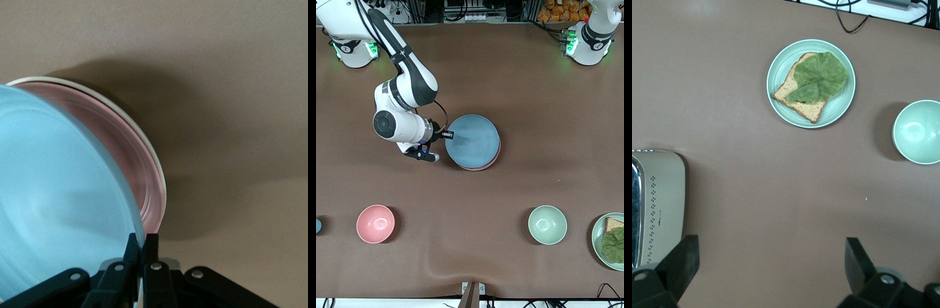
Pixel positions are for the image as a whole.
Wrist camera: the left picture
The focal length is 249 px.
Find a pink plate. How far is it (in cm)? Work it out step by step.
Position in the image: (127, 161)
Edges: (46, 76), (166, 205)
Size in the image = √((166 − 46)² + (205 − 76)²) = 176 px
True size ≈ 13.6 cm
Distance = focal length × true size / size in the image = 249 × 13.6 / 176 = 19.2 cm
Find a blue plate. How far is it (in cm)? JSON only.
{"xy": [37, 199], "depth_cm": 17.4}
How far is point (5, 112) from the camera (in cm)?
15.4
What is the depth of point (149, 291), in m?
0.092
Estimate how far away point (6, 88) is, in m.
0.136
